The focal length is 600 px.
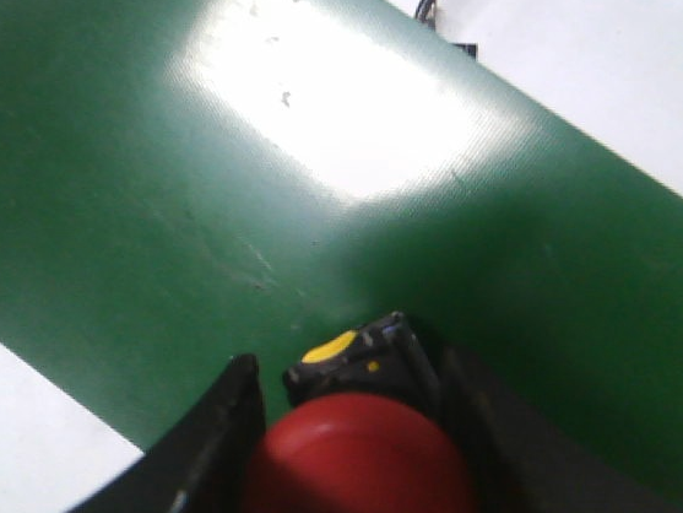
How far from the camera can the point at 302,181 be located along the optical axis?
0.170m

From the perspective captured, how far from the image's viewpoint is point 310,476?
0.086 metres

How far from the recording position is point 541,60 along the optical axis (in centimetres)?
22.8

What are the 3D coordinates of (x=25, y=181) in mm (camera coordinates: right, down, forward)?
(-93, -22, 180)

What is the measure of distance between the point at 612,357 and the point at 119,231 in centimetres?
14.4

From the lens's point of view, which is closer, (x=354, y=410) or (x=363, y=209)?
(x=354, y=410)

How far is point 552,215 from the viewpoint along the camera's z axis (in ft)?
0.533

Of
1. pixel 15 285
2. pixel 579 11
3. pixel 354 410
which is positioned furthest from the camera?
pixel 579 11

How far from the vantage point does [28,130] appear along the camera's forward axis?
17.9 centimetres

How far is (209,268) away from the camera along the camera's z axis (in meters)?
0.176

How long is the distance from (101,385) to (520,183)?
13.5 centimetres

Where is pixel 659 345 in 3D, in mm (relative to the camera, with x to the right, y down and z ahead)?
(85, 24, 161)

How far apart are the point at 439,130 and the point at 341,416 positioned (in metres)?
0.098

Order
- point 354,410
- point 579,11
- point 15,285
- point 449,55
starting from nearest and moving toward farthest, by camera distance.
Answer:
point 354,410, point 449,55, point 15,285, point 579,11

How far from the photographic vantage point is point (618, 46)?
225 millimetres

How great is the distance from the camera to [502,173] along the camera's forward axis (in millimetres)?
163

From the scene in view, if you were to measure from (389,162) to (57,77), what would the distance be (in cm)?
10.0

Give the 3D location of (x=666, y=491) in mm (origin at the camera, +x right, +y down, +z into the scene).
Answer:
(87, 63, 163)

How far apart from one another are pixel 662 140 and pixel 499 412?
18.1 cm

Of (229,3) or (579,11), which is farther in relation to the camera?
(579,11)

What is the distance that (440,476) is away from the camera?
8.9 centimetres

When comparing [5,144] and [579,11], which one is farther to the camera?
[579,11]
